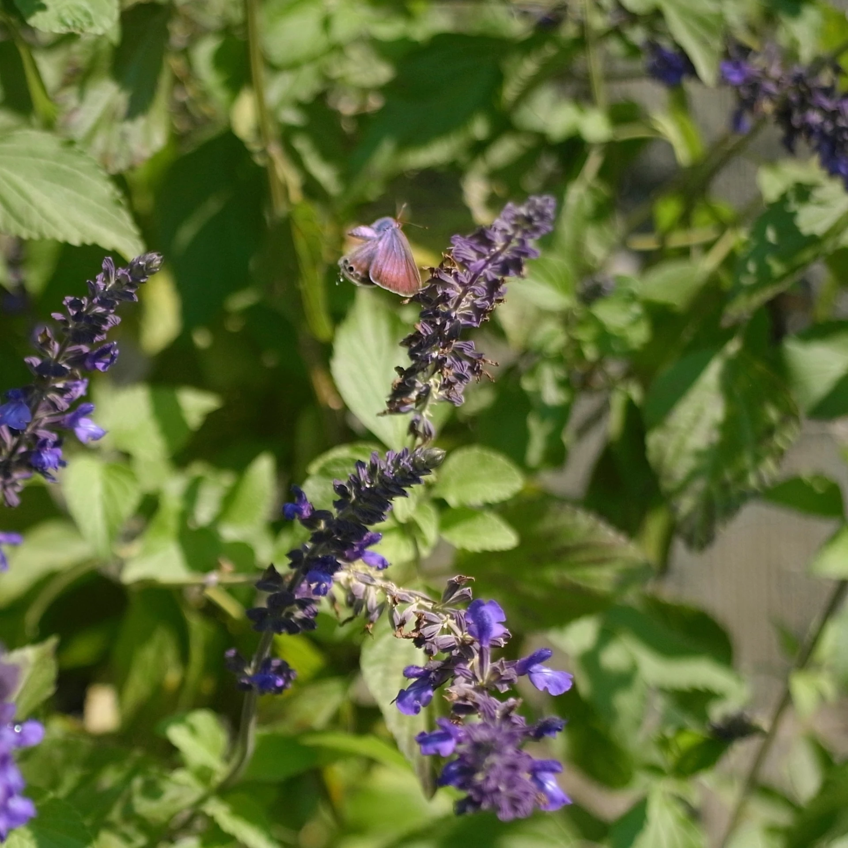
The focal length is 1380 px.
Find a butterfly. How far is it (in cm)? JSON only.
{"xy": [382, 259], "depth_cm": 33.4}
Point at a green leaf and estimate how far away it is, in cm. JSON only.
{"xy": [717, 435], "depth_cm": 50.1}
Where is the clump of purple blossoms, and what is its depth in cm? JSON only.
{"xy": [464, 309], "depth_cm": 33.7}
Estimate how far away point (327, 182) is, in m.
0.553
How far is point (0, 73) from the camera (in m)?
0.480
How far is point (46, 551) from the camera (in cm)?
55.7
